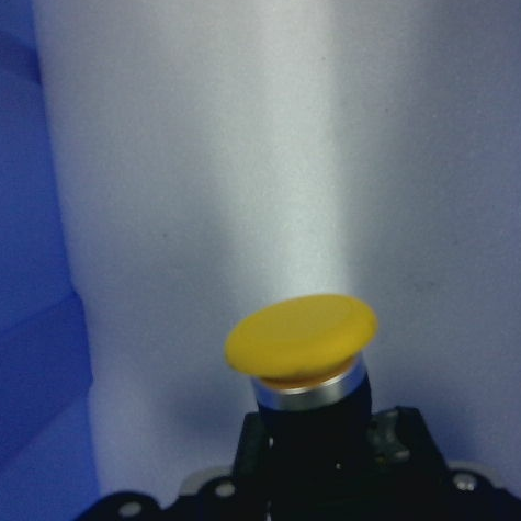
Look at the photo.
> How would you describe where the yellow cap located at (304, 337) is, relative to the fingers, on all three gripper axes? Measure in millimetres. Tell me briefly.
9 mm to the left, 38 mm up and 18 mm back in the gripper frame.
